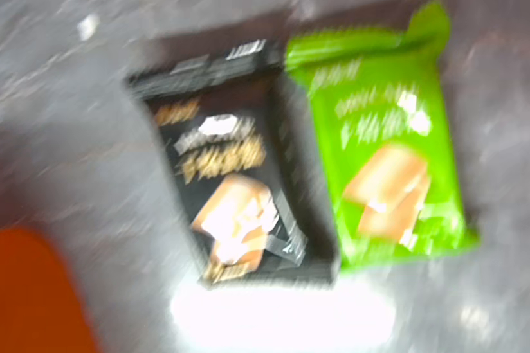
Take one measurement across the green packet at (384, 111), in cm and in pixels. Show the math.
Physical size ≈ 7.6 cm
Edges: (363, 28), (423, 257)
Size in pixels = √((423 - 363)² + (257 - 28)²) = 237 px
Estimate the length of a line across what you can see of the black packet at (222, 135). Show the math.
Physical size ≈ 7.8 cm
Edges: (203, 56), (258, 281)
Size in pixels = √((258 - 203)² + (281 - 56)²) = 232 px
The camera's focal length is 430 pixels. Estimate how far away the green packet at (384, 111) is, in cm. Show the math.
Depth = focal length × physical size / size in pixels = 430 × 7.6 / 237 = 13.8 cm
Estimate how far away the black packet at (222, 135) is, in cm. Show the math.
Depth = focal length × physical size / size in pixels = 430 × 7.8 / 232 = 14.5 cm
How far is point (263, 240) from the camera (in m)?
0.158
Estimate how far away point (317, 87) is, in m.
0.141
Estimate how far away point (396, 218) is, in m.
0.151
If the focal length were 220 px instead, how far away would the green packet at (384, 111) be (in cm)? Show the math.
Depth = focal length × physical size / size in pixels = 220 × 7.6 / 237 = 7.1 cm
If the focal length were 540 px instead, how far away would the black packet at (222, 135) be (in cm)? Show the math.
Depth = focal length × physical size / size in pixels = 540 × 7.8 / 232 = 18.2 cm
